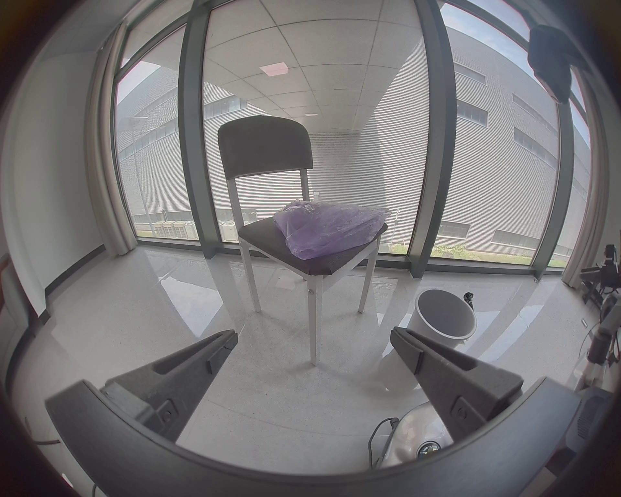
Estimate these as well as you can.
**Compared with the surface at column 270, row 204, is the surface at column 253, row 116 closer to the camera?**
Yes.

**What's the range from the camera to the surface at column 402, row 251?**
105.0 cm.

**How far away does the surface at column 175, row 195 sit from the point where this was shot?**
112.7 cm.

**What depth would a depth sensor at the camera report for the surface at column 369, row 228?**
41.2 cm.

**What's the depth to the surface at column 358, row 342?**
60.6 cm.

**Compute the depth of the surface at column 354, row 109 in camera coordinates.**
71.2 cm.

